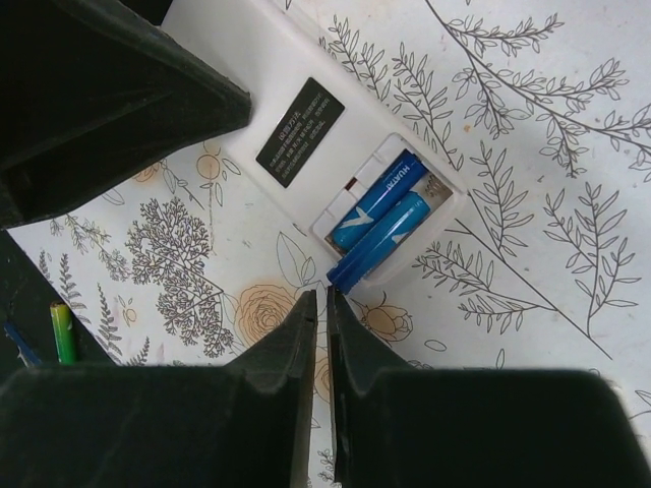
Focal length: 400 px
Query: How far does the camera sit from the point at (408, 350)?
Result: about 16.5 cm
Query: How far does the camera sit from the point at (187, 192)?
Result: about 18.9 cm
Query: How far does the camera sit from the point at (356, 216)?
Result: about 14.5 cm
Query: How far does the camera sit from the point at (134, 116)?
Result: about 11.4 cm
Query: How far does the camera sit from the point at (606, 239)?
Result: about 13.0 cm
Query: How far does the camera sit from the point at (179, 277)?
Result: about 20.3 cm
